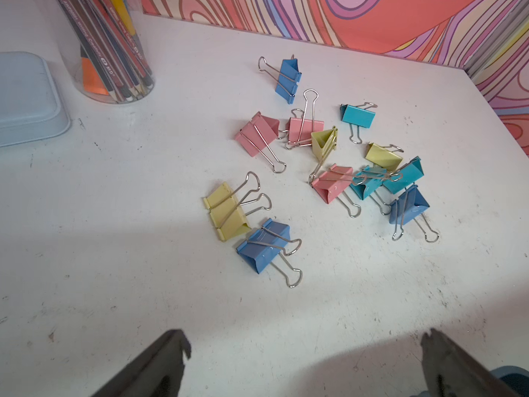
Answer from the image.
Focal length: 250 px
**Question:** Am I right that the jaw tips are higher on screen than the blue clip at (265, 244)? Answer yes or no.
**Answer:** No

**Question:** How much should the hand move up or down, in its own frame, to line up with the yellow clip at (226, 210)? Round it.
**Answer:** 0.04 m down

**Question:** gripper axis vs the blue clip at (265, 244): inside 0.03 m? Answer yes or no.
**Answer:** No

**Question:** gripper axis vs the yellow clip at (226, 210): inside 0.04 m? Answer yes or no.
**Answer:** No

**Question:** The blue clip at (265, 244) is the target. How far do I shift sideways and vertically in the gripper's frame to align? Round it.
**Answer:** 0.04 m left and 0.06 m down

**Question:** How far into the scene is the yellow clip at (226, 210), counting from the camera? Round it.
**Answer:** 0.27 m

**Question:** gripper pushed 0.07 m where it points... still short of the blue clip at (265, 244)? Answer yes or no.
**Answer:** Yes

